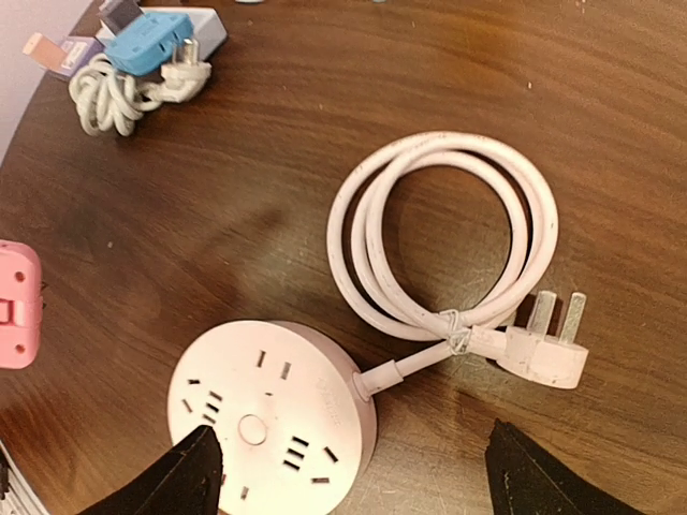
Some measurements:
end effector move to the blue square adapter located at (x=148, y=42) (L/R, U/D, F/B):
13.7 cm left; 14.2 cm up; 16.8 cm forward
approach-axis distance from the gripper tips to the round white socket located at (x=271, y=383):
5.0 cm
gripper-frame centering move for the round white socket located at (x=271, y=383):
3.5 cm left; 2.2 cm down
